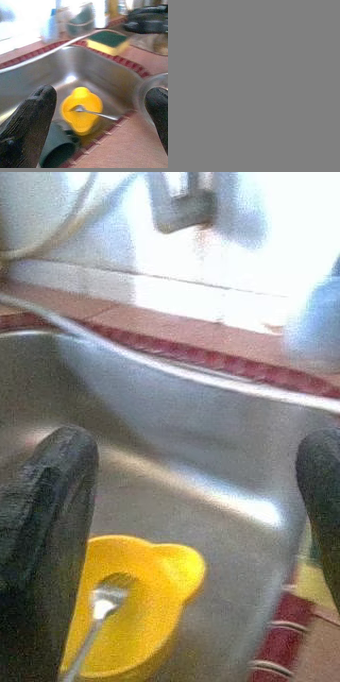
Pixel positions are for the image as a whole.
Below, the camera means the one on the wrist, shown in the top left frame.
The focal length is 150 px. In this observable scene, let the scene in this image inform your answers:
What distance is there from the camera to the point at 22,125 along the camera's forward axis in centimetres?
6.4

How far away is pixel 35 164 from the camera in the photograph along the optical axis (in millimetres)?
74

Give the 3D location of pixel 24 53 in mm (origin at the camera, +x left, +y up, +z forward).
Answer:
(175, 89, 434)

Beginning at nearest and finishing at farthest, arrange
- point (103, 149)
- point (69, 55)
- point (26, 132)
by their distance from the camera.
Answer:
point (26, 132)
point (103, 149)
point (69, 55)

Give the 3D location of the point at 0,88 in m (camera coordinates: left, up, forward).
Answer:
(0.224, -0.012, 0.398)

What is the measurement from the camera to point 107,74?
400 mm

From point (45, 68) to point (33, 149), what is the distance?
40.1 centimetres

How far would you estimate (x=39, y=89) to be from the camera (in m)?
0.09

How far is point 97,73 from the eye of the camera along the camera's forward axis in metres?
0.43

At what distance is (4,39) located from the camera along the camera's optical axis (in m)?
0.43

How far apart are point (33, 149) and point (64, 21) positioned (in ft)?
1.38

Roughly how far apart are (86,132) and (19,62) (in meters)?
0.26

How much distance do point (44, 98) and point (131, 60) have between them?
0.29 metres

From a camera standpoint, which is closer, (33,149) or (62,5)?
(33,149)

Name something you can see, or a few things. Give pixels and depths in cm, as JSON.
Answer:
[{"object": "sponge", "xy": [108, 39], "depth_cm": 38.3}, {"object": "fork", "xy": [93, 112], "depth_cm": 36.1}]

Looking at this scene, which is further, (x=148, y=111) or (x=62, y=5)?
(x=62, y=5)

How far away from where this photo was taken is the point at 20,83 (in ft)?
1.40

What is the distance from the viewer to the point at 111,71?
0.38 metres
